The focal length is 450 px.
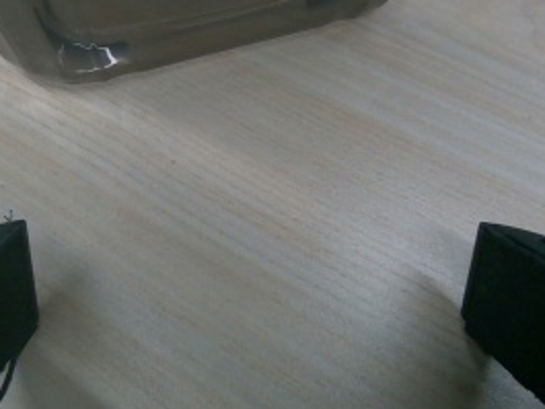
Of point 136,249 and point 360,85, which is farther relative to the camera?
point 360,85

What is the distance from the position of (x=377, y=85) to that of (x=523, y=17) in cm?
5.8

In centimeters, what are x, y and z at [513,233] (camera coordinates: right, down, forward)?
(4.0, 0.5, 8.1)

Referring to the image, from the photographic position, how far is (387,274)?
0.106 m

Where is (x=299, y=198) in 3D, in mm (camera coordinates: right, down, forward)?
(6, -2, 112)

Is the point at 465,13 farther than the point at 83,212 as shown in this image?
Yes

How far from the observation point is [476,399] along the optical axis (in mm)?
96

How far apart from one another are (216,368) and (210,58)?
8.6 cm

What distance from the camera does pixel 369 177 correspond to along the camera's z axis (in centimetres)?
11.7

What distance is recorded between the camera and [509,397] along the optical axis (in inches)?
3.83

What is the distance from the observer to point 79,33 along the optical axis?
0.122 meters

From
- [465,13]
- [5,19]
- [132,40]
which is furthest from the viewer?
[465,13]

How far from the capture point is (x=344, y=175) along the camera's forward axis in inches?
4.60

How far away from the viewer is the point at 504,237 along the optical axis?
0.079 meters

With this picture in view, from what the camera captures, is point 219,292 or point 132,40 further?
point 132,40

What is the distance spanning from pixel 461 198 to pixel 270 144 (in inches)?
1.93

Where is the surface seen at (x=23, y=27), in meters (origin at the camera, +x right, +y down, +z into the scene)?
(-0.059, -0.042, 0.099)

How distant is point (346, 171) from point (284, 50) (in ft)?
0.144

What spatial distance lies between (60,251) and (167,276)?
0.085ft

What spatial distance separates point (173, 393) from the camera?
0.088 meters

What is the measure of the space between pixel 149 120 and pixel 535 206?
100 millimetres

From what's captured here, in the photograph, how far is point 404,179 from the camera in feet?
0.388

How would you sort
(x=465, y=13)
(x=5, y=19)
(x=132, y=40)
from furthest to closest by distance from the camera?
1. (x=465, y=13)
2. (x=132, y=40)
3. (x=5, y=19)
